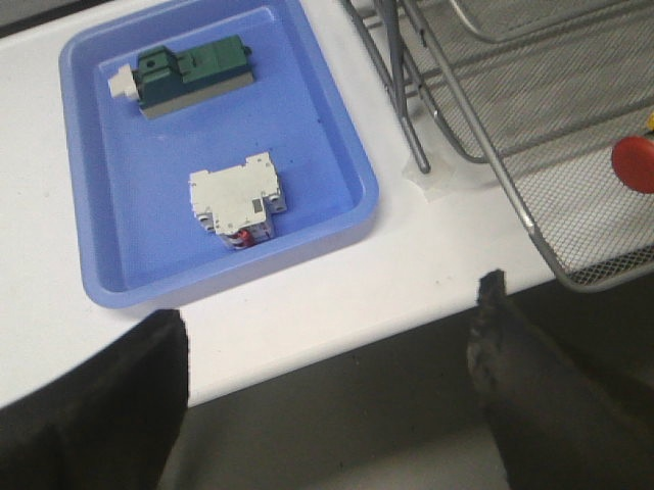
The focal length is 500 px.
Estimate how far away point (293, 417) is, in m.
1.161
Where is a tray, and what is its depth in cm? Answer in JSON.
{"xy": [146, 249], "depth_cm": 45.6}
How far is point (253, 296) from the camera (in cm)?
42.6
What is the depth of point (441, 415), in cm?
111.5
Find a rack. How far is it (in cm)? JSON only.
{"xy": [532, 86], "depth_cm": 47.1}
